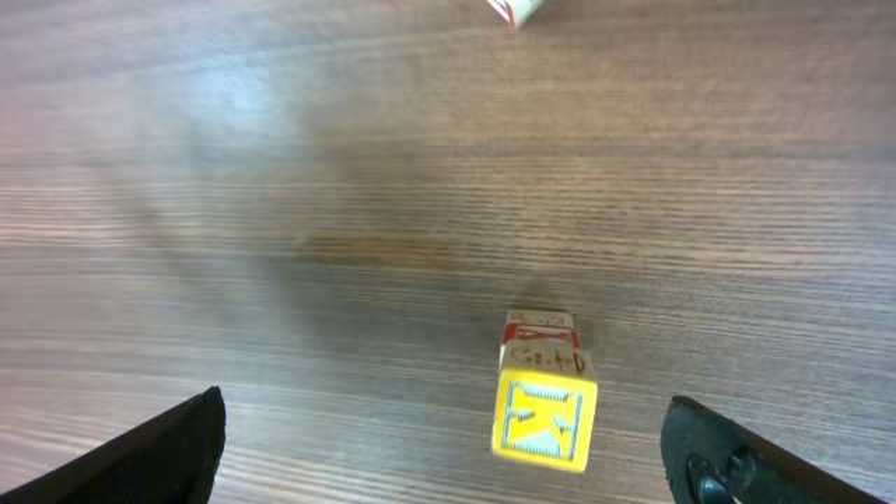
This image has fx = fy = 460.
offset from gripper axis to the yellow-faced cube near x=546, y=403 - Right by 32 mm, down by 29 mm.
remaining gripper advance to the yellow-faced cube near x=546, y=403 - 36 mm.
